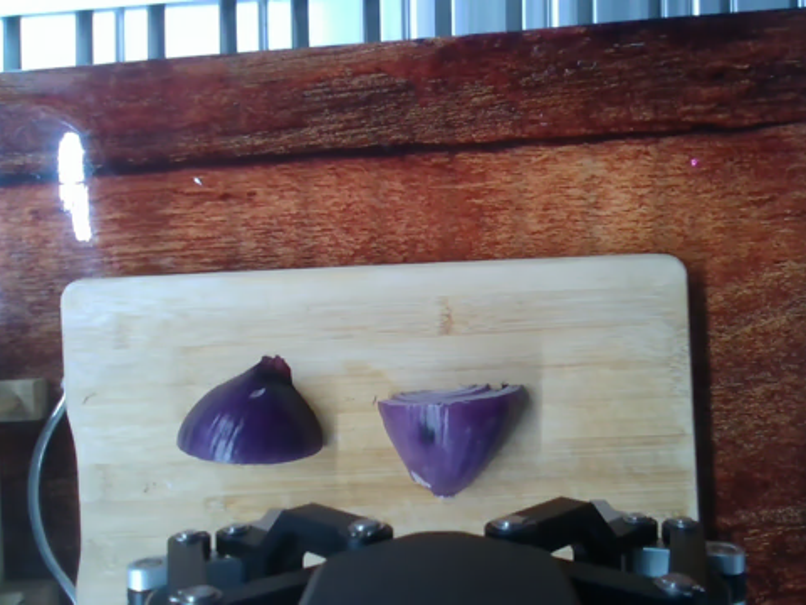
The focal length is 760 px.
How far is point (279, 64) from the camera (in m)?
0.42
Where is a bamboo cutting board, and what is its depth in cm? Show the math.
Location: (566, 326)
Edges: (76, 442), (690, 411)
Span in pixels = sqrt((690 - 76)^2 + (442 - 411)^2) = 615 px
Real span ≈ 32.9 cm
Distance = focal length * real span / span in pixels = 760 * 32.9 / 615 = 40.7 cm
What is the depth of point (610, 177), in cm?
42.7
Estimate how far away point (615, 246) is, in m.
0.43
